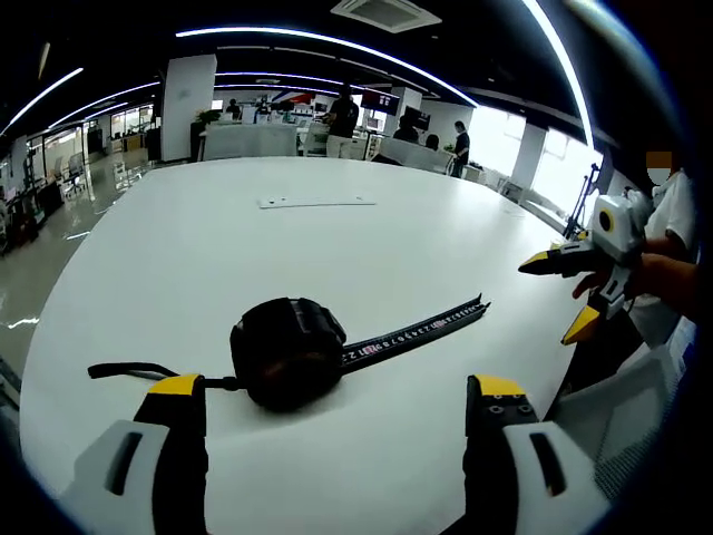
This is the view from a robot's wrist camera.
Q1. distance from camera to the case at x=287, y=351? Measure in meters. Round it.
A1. 0.14 m

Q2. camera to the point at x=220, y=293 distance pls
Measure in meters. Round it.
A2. 0.26 m

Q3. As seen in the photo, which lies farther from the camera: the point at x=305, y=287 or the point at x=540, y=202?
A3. the point at x=540, y=202

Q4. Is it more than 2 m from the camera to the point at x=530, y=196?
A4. yes

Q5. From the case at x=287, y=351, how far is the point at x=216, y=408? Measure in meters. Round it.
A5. 0.10 m

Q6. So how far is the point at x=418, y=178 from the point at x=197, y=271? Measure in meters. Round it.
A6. 1.01 m

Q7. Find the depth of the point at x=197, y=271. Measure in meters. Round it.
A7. 0.28 m

